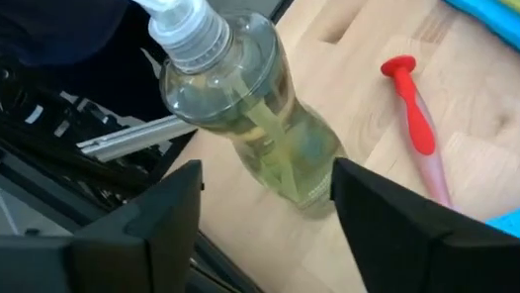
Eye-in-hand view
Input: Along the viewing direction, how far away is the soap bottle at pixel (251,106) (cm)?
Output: Roughly 14.1 cm from the viewpoint.
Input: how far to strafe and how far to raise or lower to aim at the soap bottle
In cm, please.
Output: Move 0.3 cm left and 1.0 cm up.
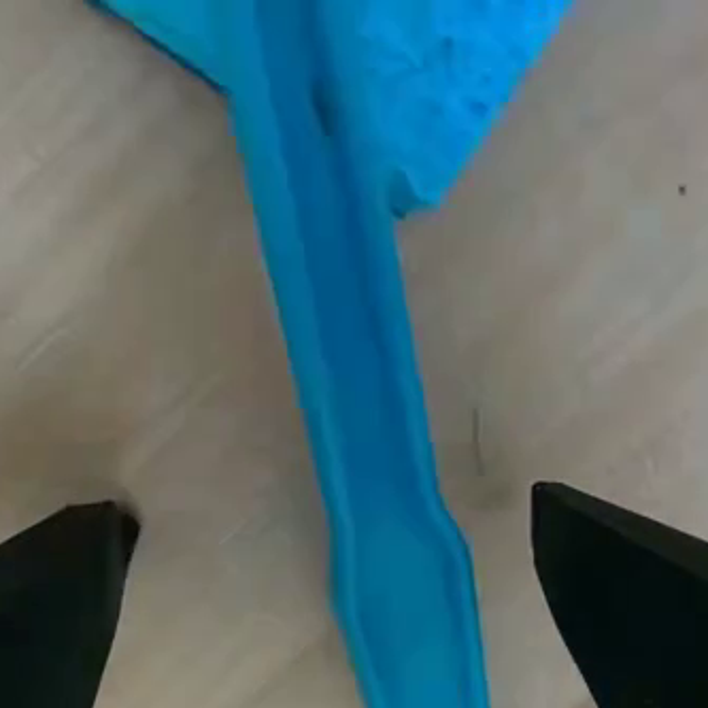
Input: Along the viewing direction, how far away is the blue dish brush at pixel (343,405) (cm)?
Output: Roughly 9.4 cm from the viewpoint.
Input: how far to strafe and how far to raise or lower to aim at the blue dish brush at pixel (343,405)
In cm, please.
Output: Move 0.2 cm right and 2.1 cm up.
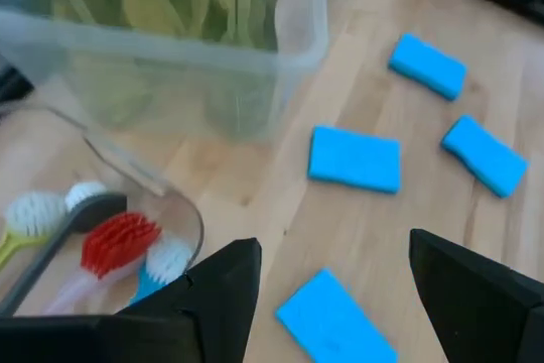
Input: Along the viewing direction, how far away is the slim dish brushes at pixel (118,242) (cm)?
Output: Roughly 24.1 cm from the viewpoint.
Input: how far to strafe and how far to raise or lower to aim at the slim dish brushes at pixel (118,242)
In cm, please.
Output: Move 14.7 cm left and 6.8 cm down.
